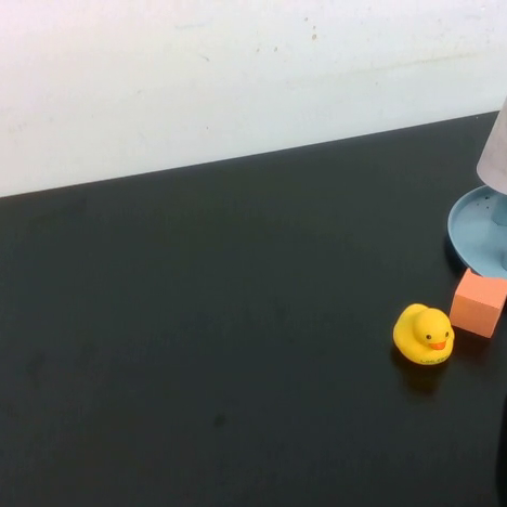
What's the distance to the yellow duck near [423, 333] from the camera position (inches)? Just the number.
20.0
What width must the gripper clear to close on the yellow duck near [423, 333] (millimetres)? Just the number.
46
